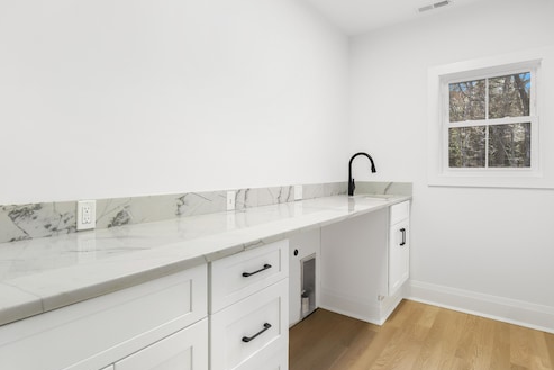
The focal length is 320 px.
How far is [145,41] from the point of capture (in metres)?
1.41

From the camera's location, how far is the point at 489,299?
254cm

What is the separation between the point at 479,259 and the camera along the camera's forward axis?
2585 mm

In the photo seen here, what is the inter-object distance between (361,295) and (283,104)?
1536mm

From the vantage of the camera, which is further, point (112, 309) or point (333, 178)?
point (333, 178)

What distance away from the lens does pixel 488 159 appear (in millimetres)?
2660

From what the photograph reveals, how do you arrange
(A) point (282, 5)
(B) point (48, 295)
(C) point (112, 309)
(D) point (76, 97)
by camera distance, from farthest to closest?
(A) point (282, 5), (D) point (76, 97), (C) point (112, 309), (B) point (48, 295)

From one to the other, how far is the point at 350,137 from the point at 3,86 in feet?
8.87

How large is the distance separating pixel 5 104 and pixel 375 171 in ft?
8.69

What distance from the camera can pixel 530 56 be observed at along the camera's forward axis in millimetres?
2355

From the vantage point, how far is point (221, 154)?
5.95 feet

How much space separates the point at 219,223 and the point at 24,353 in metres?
0.90

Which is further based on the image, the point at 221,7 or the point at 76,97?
the point at 221,7

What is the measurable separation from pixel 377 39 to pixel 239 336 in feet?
9.46

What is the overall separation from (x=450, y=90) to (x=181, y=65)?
232 cm

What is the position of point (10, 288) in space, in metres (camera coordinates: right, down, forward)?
(-0.52, 0.20, 0.62)

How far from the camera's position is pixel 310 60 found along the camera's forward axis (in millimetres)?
2592

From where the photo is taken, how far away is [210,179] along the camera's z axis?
1.75 meters

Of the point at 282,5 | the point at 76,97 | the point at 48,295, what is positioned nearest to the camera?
the point at 48,295

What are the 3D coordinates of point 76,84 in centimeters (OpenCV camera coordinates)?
(-76, -38, 119)

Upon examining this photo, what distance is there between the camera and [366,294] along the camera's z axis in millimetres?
2430

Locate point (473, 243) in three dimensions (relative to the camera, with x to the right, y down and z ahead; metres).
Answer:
(1.55, 0.46, 2.60)
